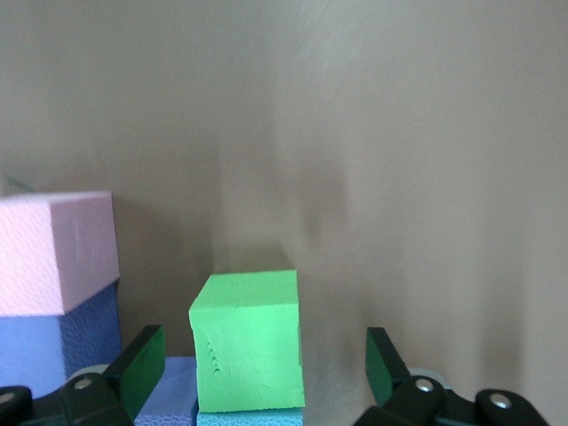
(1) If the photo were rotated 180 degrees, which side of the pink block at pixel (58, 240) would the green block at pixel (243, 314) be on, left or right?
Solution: left
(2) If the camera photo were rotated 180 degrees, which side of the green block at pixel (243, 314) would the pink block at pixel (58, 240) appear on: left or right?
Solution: right
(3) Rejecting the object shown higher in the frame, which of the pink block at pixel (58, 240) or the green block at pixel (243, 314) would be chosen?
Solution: the green block
